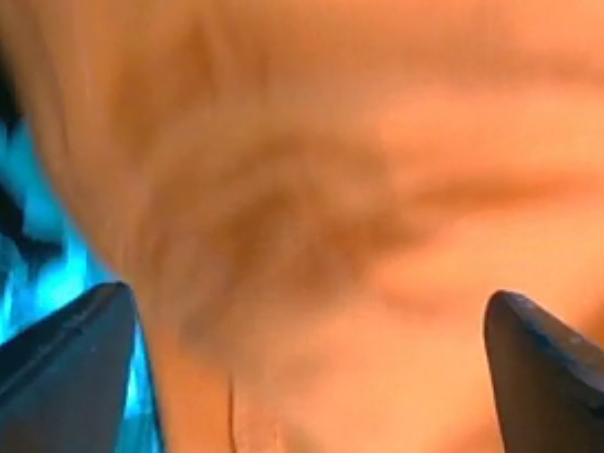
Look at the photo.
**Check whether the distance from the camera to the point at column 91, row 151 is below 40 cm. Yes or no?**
Yes

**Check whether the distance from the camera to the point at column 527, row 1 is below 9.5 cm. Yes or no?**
No

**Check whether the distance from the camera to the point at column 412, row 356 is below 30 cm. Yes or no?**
Yes

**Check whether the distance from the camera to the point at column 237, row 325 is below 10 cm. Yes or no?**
No

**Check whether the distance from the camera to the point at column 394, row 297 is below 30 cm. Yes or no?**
Yes

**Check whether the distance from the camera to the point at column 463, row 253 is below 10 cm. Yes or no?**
No

